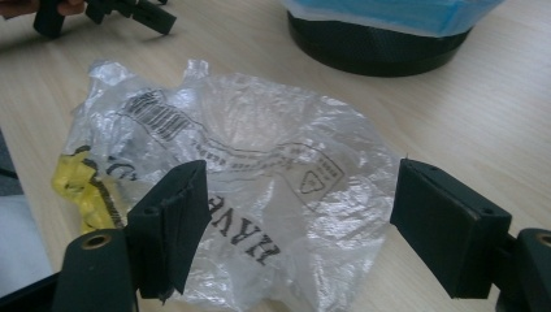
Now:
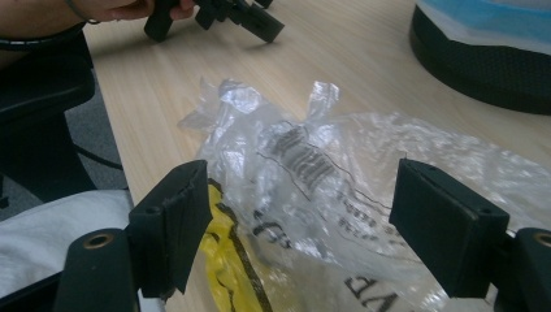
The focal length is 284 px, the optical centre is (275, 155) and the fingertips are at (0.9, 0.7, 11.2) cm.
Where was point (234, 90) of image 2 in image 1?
[100, 66]
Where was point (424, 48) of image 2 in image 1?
[295, 31]
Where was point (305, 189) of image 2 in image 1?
[160, 138]
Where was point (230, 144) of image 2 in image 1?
[100, 113]
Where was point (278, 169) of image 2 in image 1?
[132, 123]
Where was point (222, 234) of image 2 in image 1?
[87, 183]
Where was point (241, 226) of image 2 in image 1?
[103, 174]
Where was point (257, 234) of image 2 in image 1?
[110, 173]
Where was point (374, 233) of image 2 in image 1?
[222, 168]
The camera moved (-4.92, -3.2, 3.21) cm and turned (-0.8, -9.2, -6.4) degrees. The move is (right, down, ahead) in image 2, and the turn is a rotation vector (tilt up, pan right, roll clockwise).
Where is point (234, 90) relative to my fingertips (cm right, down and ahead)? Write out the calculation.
Match in image 1: (100, 66)
Lens distortion: small
With the camera's turn undone = (100, 66) rotated by (0.8, 9.2, 6.4) degrees = (167, 53)
Shift in x = 167 - 234 = -67 px
Pixels from centre = 167 - 275 = -108 px
Depth = (focal length * move right - pixels from centre * move ahead) / shift = (284 * (-4.92) - (-108) * 3.21) / (-67) = (-1397.28 - (-346.68)) / (-67) = -1050.6 / (-67) = 15.7 cm
Right of the camera = (x - centre x) * depth / focal length = (234 - 275) * 15.7 / 284 = -2.3 cm
Down from the camera = (y - centre y) * depth / focal length = (90 - 155) * 15.7 / 284 = -3.6 cm
Offset = (right, down, depth) - fingertips = (-2.3, -3.6, 15.7) - (0.9, 0.7, 11.2) = (-3.2, -4.3, 4.5) cm
Would the fingertips close on that exact spot? no
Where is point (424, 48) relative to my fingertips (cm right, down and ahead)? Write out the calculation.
Match in image 1: (295, 31)
Lens distortion: small
With the camera's turn undone = (295, 31) rotated by (0.8, 9.2, 6.4) degrees = (357, 28)
Shift in x = 357 - 424 = -67 px
Pixels from centre = 357 - 275 = 82 px
Depth = (focal length * move right - pixels from centre * move ahead) / shift = (284 * (-4.92) - 82 * 3.21) / (-67) = (-1397.28 - 263.22) / (-67) = -1660.5 / (-67) = 24.8 cm
Right of the camera ~ 13.2 cm
Down from the camera ~ -9.5 cm
Offset = (right, down, depth) - fingertips = (13.2, -9.5, 24.8) - (0.9, 0.7, 11.2) = (12.3, -10.2, 13.6) cm
Would the fingertips close on that exact spot? no
